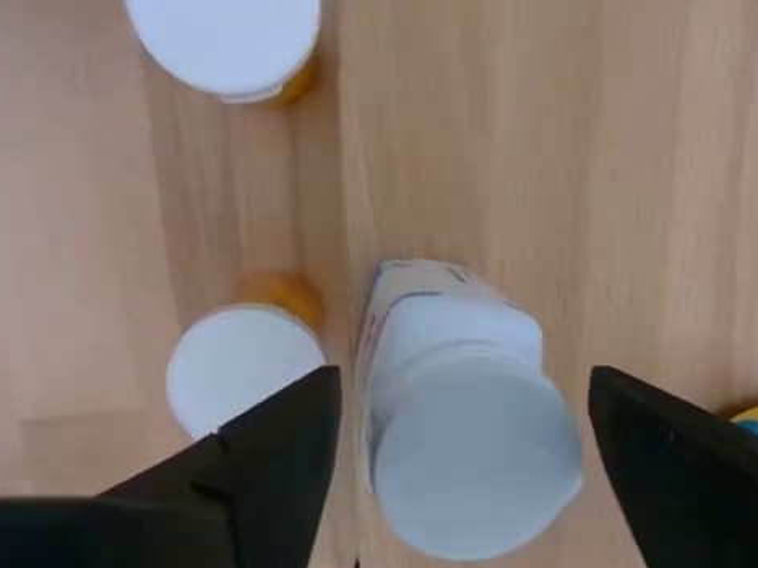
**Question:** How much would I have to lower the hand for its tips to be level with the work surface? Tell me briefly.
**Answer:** The tips are 67 mm up.

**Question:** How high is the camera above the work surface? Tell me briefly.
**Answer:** The camera is at 166 mm.

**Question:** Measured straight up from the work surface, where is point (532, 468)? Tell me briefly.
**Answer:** It's 84 mm up.

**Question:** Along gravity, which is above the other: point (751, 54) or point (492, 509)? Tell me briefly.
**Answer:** It's point (492, 509).

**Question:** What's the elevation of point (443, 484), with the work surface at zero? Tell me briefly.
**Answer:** Its height is 84 mm.

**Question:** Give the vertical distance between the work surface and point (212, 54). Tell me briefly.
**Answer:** Its height is 22 mm.

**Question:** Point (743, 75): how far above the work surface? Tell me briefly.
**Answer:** It's 0 mm up.

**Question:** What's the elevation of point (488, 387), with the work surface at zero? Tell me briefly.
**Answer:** It's 83 mm up.

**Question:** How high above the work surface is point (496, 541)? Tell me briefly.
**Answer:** Its height is 84 mm.

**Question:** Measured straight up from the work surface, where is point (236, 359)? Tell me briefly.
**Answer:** It's 23 mm up.

